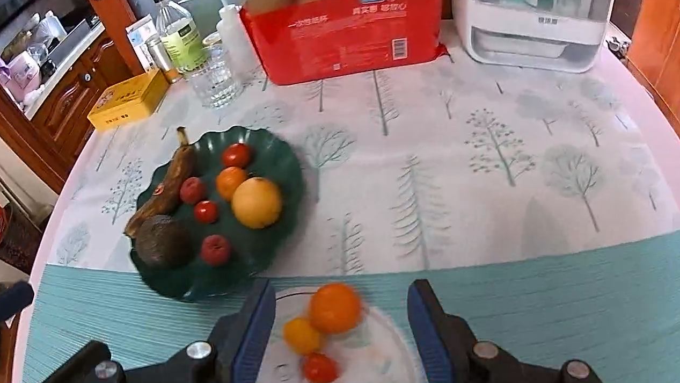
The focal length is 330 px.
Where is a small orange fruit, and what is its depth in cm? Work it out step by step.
Location: (335, 305)
Edges: (308, 308), (362, 308)
Size in pixels = 362 − 308 = 54 px
True size ≈ 4.7 cm
Depth = focal length × true size ÷ size in pixels = 330 × 4.7 ÷ 54 = 28.7 cm
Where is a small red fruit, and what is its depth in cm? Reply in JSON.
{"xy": [204, 210], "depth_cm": 35.2}
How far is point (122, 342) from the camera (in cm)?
30.3
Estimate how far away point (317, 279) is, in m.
0.317
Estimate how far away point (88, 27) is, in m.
1.165
